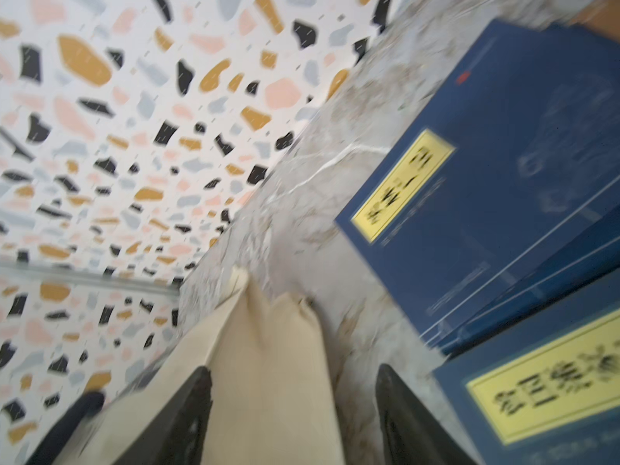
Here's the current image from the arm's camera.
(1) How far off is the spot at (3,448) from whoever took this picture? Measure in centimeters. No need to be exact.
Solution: 49
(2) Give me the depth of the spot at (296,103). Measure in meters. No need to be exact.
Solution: 0.47
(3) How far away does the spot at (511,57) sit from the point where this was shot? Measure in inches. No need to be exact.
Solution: 7
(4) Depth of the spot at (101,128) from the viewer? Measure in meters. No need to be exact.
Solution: 0.43
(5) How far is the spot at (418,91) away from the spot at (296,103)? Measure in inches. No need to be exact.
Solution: 9
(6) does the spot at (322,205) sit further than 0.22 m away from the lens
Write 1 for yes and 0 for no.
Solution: 1
